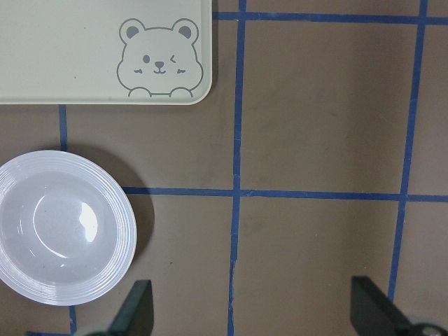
| the plate near <68, 231> forward separation from the gripper tips along the gripper's pointing direction | 31.2 centimetres |
| the plate near <68, 231> L/R of the gripper | left |
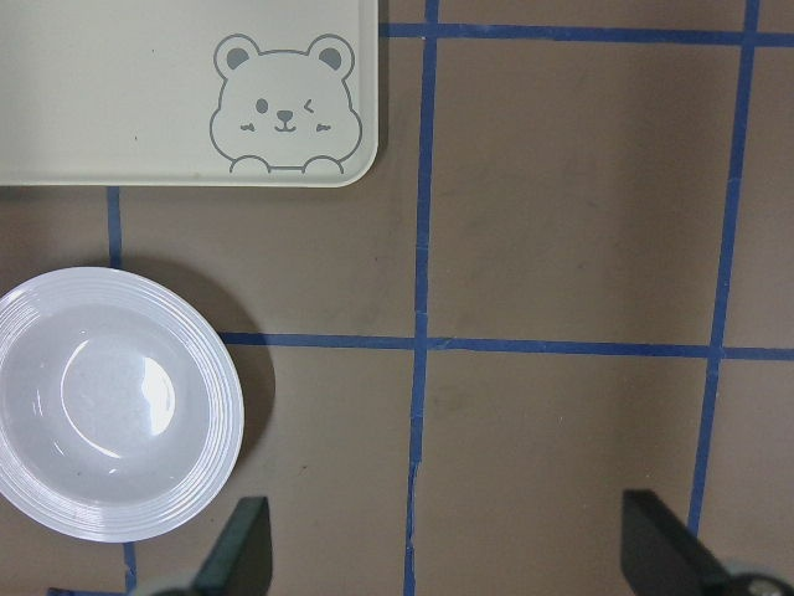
| the plate near <122, 396> forward separation from the gripper tips along the gripper's pointing direction | 31.1 centimetres |
| the plate near <122, 396> L/R of the gripper | left |
